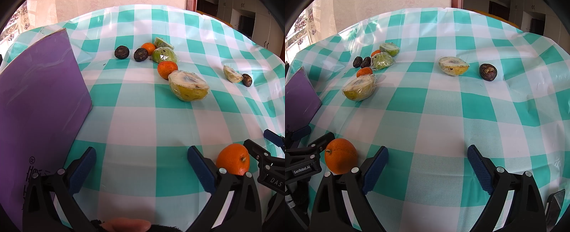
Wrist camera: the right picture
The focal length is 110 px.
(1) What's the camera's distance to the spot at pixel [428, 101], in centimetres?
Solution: 16.8
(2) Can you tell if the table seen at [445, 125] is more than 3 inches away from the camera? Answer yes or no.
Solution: Yes.
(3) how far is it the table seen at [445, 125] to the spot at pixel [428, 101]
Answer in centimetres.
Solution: 4.9
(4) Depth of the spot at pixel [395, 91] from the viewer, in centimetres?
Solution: 18.6
